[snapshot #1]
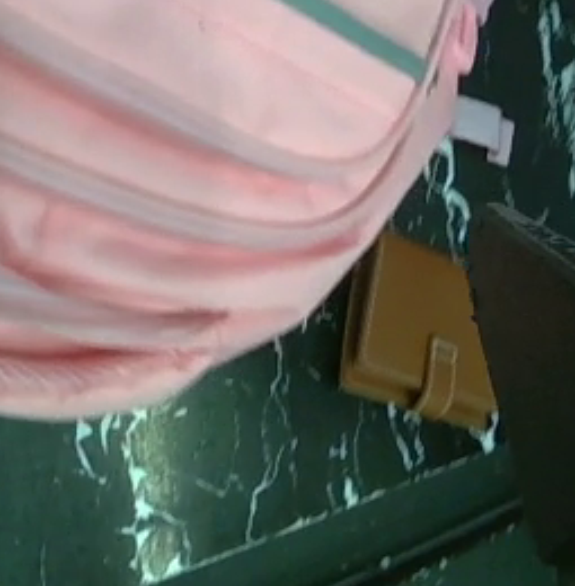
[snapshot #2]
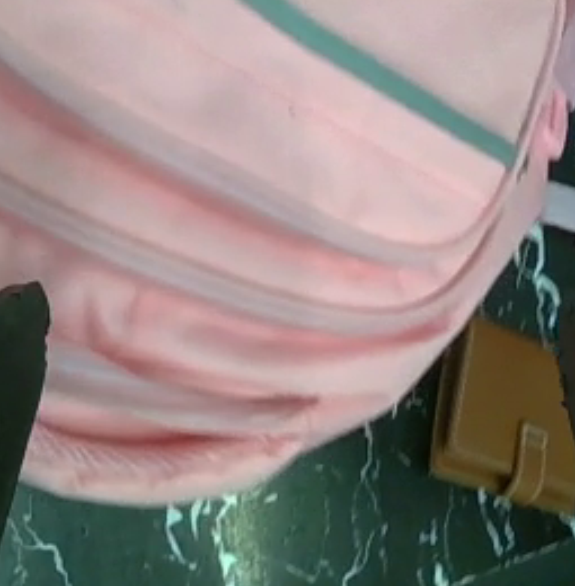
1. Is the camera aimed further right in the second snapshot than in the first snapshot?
no
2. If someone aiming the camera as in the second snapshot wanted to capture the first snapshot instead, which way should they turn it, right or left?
right
